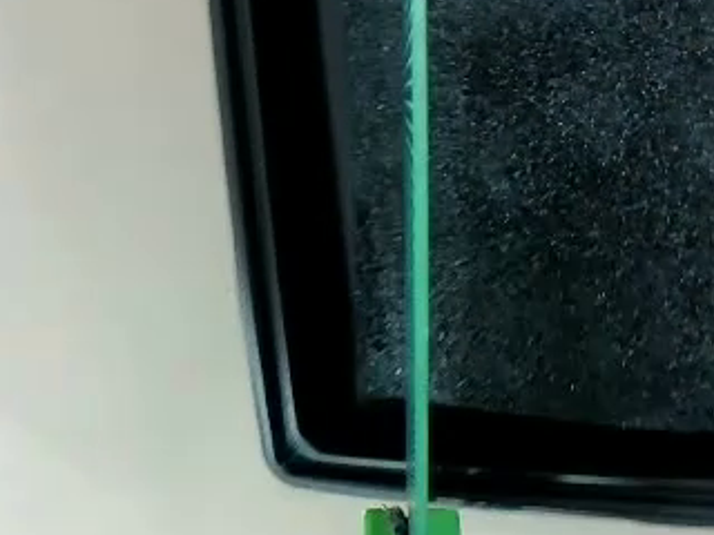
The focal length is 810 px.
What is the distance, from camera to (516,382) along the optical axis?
7.18 inches

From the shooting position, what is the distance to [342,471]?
0.189 metres

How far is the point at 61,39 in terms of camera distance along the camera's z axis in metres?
0.232

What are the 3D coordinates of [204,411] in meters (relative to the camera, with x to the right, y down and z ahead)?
(-0.047, 0.043, 0.239)

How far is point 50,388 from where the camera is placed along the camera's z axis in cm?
26.6

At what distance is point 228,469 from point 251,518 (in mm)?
17

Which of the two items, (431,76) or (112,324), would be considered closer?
(431,76)

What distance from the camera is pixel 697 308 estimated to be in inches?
6.38

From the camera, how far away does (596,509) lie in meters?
0.163

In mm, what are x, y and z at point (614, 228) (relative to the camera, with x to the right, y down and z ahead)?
(55, -9, 166)

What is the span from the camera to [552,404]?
0.180 metres

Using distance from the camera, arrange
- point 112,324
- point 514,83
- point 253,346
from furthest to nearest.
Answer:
point 112,324
point 253,346
point 514,83

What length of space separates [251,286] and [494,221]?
0.058 meters

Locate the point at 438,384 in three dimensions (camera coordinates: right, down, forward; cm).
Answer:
(1.9, 2.8, 19.0)

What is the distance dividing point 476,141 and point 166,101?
9.5 cm

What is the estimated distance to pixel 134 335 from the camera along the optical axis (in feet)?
0.800

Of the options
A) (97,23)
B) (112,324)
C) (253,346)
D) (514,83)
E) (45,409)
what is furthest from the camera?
(45,409)

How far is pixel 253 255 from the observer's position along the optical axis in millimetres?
185

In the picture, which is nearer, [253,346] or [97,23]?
[253,346]

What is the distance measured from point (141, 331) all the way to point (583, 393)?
0.136m

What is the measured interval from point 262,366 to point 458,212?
0.059 metres

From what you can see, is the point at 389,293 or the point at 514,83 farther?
the point at 389,293
